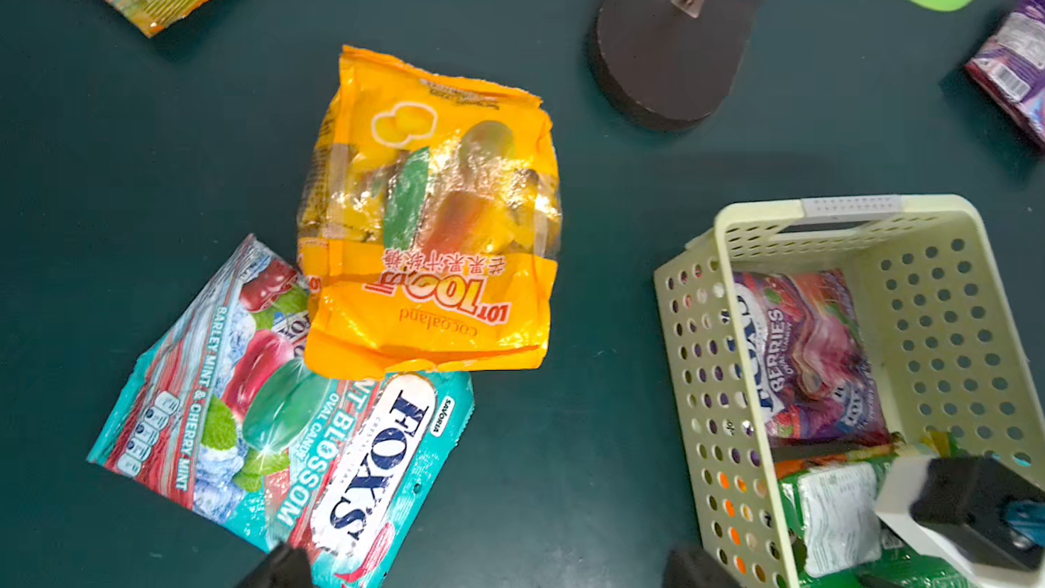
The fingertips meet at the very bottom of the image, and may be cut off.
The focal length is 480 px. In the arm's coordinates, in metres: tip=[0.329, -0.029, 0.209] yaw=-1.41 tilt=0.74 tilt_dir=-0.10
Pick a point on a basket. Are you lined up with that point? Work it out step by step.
Basket: pixel (943, 304)
Going straight down, the gripper lands at: (413, 479)
Gap right in the image ≈ 0.358 m
Gap up in the image ≈ 0.103 m
Image right, in the arm's axes = (cos(yaw), sin(yaw)) = (cos(-1.41), sin(-1.41)) = (0.160, -0.987)
Image up, in the arm's axes = (-sin(yaw), cos(yaw)) = (0.987, 0.160)
Move = gap right * image right + gap up * image up = 0.358 * (0.160, -0.987) + 0.103 * (0.987, 0.160) = (0.159, -0.337) m
New position = tip + move = (0.329, -0.029) + (0.159, -0.337) = (0.488, -0.366) m
Distance to move = sqrt(0.159^2 + (-0.337)^2) = 0.373 m
Lined up (within 0.02 m)? 0.373 >= 0.02, so no
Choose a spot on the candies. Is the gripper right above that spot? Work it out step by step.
Candies: pixel (431, 223)
Going straight down, the gripper lands at: (413, 479)
Gap right in the image ≈ 0.003 m
Gap up in the image ≈ 0.130 m
Image right, in the arm's axes = (cos(yaw), sin(yaw)) = (cos(-1.41), sin(-1.41)) = (0.160, -0.987)
Image up, in the arm's axes = (-sin(yaw), cos(yaw)) = (0.987, 0.160)
Move = gap right * image right + gap up * image up = 0.003 * (0.160, -0.987) + 0.130 * (0.987, 0.160) = (0.129, 0.018) m
New position = tip + move = (0.329, -0.029) + (0.129, 0.018) = (0.458, -0.011) m
Distance to move = sqrt(0.129^2 + 0.018^2) = 0.130 m
Lined up (within 0.02 m)? 0.130 >= 0.02, so no
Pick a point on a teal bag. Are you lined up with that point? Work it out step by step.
Teal bag: pixel (287, 408)
Going straight down, the gripper lands at: (413, 479)
Gap right in the image ≈ -0.067 m
Gap up in the image ≈ 0.035 m
Image right, in the arm's axes = (cos(yaw), sin(yaw)) = (cos(-1.41), sin(-1.41)) = (0.160, -0.987)
Image up, in the arm's axes = (-sin(yaw), cos(yaw)) = (0.987, 0.160)
Move = gap right * image right + gap up * image up = -0.067 * (0.160, -0.987) + 0.035 * (0.987, 0.160) = (0.024, 0.072) m
New position = tip + move = (0.329, -0.029) + (0.024, 0.072) = (0.353, 0.043) m
Distance to move = sqrt(0.024^2 + 0.072^2) = 0.076 m
Lined up (within 0.02 m)? 0.076 >= 0.02, so no
